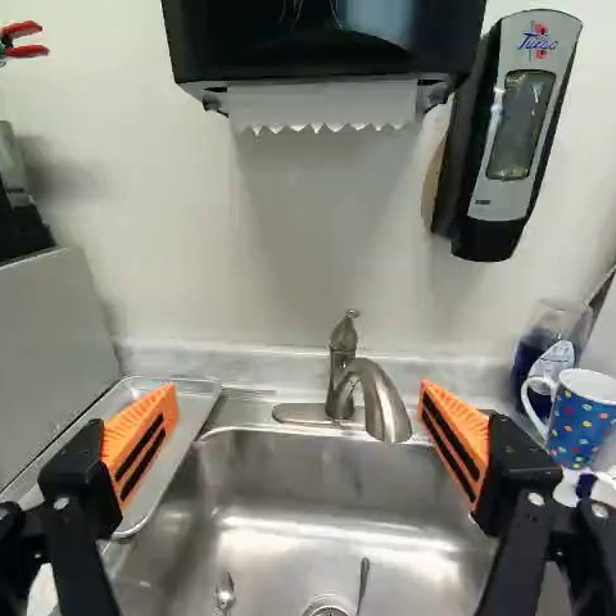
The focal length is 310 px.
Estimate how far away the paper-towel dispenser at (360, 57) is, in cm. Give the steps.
Actual span ≈ 28.8 cm
Endpoints: (171, 57), (472, 57)
Span in pixels = 472 − 171 = 301 px
Depth = focal length × actual span ÷ span in pixels = 310 × 28.8 ÷ 301 = 29.7 cm
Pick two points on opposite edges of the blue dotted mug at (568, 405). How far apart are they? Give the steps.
Actual span ≈ 13.2 cm
Endpoints: (545, 439), (593, 371)
Span in pixels = √((593 − 545)² + (439 − 371)²) = 83 px
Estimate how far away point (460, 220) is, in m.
0.448
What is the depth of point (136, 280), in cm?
64.4
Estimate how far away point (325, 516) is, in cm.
60.1
